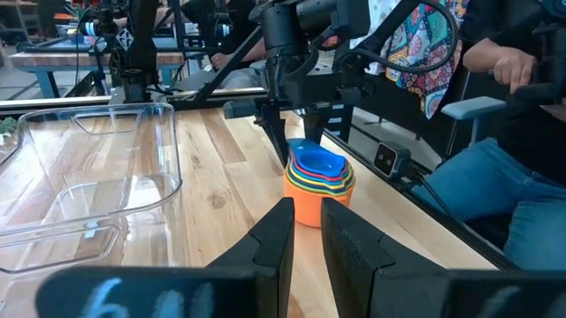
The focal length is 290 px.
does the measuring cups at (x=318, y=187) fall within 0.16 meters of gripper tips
No.
